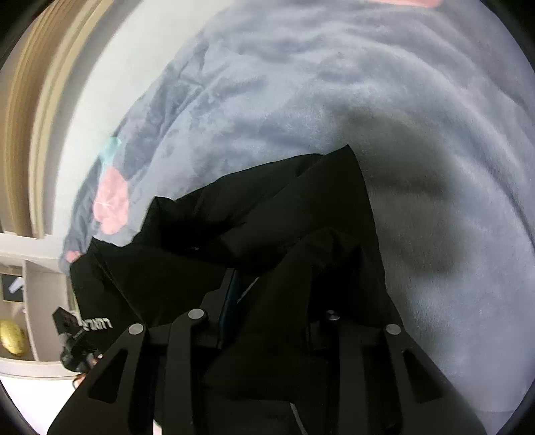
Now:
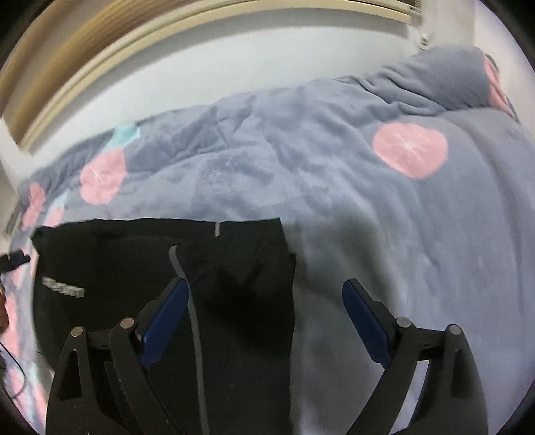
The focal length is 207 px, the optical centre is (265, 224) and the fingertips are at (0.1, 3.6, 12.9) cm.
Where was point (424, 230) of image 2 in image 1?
[483, 62]
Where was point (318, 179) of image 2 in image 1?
[322, 51]
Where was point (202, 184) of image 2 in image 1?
[194, 137]
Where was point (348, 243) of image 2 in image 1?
[408, 101]
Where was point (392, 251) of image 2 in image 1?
[467, 95]
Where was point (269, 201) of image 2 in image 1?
[277, 104]
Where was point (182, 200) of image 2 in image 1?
[182, 167]
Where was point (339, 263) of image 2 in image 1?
[411, 130]
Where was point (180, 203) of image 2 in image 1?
[182, 171]
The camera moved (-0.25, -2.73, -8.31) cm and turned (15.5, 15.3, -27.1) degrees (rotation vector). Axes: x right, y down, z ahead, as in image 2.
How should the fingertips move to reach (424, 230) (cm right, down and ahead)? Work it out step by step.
In image 1: (483, 62)
Lens distortion: too large to triangulate
Depth ≈ 19.6 cm
Right of the camera ≈ 19.2 cm
Down from the camera ≈ 0.8 cm
From the fingertips = (right, down, depth) - fingertips = (19.2, 0.8, 19.6) - (0.1, 3.6, 12.9) = (19.1, -2.8, 6.7) cm
Between the fingers? no
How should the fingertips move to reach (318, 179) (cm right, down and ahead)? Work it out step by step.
In image 1: (322, 51)
Lens distortion: too large to triangulate
Depth ≈ 27.7 cm
Right of the camera ≈ 7.3 cm
Down from the camera ≈ -6.3 cm
From the fingertips = (right, down, depth) - fingertips = (7.3, -6.3, 27.7) - (0.1, 3.6, 12.9) = (7.2, -9.9, 14.8) cm
Between the fingers? no
